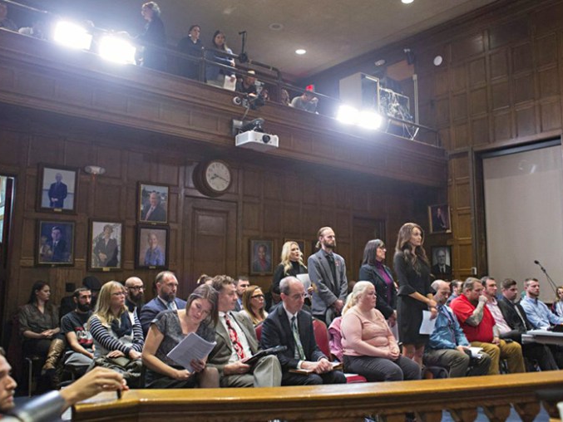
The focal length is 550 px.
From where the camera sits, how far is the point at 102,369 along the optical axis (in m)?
1.72

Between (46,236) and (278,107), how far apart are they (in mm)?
3699

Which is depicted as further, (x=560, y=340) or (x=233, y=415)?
(x=560, y=340)

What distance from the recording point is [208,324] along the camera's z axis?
388 cm

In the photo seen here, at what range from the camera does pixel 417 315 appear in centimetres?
481

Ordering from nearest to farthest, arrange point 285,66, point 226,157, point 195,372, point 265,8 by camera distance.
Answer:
point 195,372 < point 226,157 < point 265,8 < point 285,66

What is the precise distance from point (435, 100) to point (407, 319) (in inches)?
301

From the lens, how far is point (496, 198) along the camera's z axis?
10593 millimetres

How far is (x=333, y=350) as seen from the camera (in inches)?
186

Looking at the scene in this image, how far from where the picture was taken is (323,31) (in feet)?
37.7

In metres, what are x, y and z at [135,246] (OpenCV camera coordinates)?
(-2.01, 0.49, 7.49)

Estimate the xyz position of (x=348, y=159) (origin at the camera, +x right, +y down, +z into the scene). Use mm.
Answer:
(1131, -874, 9189)

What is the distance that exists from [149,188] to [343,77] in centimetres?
689

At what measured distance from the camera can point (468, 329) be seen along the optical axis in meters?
6.00

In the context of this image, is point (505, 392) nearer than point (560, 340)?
Yes

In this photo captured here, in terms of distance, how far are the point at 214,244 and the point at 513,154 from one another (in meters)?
5.99

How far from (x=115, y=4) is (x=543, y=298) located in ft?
30.9

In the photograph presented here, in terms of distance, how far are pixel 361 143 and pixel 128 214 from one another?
4.12m

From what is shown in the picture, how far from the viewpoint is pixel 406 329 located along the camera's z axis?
4.84 meters

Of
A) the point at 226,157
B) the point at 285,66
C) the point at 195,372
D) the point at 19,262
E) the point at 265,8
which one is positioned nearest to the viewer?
the point at 195,372

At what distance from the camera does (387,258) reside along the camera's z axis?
11.1 metres

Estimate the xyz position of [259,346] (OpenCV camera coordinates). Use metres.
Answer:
(-0.17, 1.05, 4.21)

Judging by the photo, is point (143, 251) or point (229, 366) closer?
point (229, 366)
